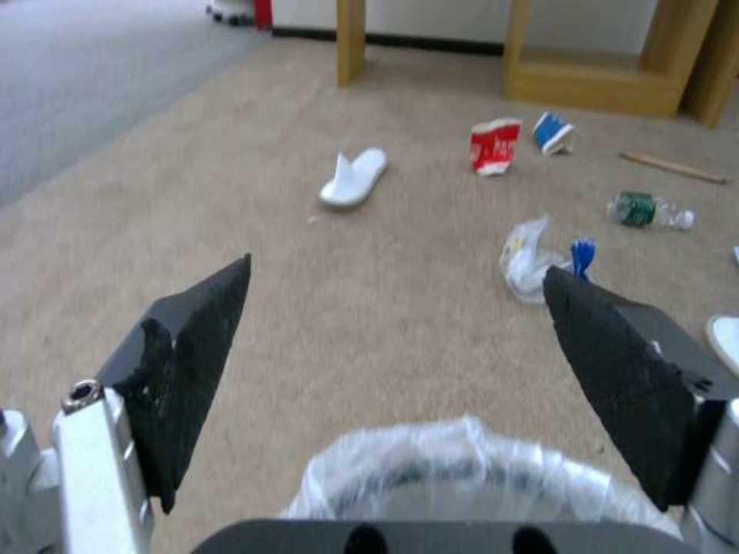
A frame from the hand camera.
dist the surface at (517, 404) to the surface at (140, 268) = 700 mm
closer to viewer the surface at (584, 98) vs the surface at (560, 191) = The surface at (560, 191)
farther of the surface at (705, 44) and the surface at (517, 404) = The surface at (705, 44)
